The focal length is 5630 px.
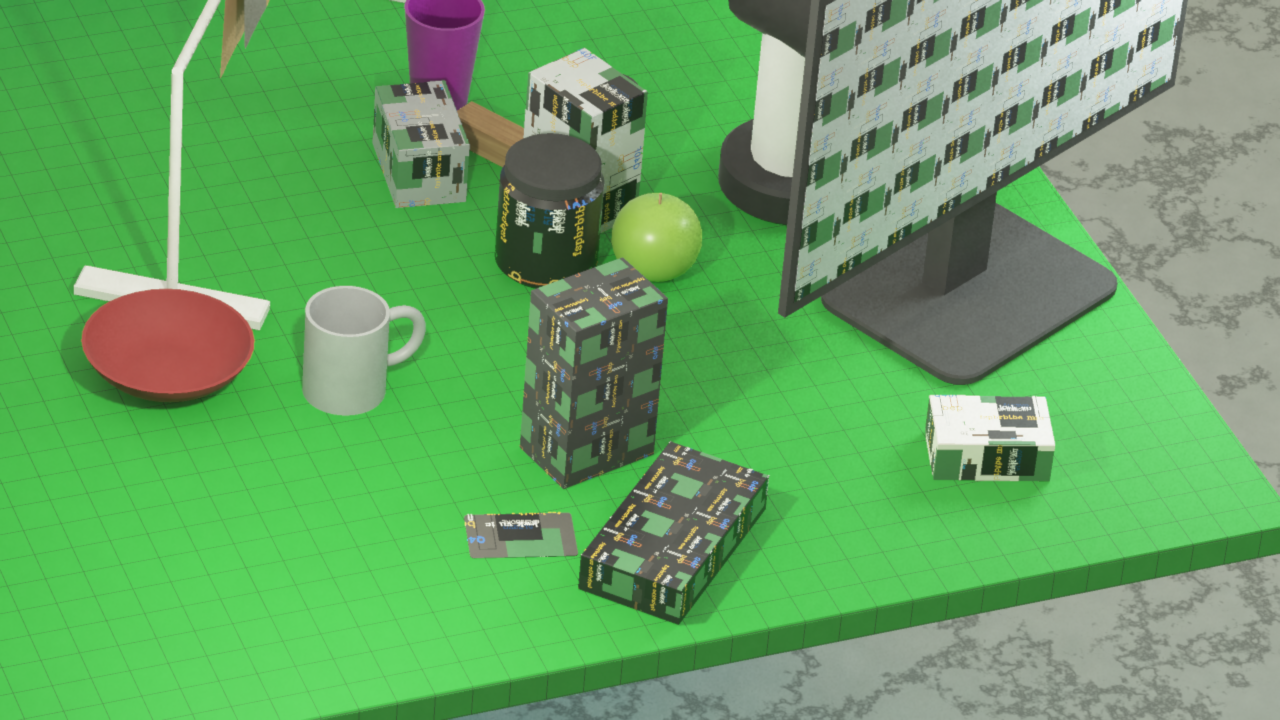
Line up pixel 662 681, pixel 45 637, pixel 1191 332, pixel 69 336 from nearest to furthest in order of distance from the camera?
pixel 45 637
pixel 69 336
pixel 662 681
pixel 1191 332

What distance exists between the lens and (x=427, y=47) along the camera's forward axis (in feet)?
15.943

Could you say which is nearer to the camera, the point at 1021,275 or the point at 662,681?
the point at 1021,275

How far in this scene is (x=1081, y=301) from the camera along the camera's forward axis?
4.752 metres

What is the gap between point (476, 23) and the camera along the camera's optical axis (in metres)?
4.855

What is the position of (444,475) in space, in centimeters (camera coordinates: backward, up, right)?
(-452.2, -9.3, -15.7)

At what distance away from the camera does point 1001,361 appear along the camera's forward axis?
15.357 feet

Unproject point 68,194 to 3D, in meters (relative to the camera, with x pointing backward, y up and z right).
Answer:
(-4.787, 0.141, -0.486)

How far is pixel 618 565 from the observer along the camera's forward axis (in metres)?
4.391

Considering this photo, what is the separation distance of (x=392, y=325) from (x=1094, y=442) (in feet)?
1.931

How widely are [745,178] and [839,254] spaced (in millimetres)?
271

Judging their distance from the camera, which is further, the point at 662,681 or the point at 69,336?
the point at 662,681

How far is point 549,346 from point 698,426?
0.190 meters

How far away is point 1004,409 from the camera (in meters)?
4.580

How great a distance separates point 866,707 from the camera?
5723 millimetres

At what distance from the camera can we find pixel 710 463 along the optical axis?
4.500 metres

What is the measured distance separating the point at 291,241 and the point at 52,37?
36.1 cm
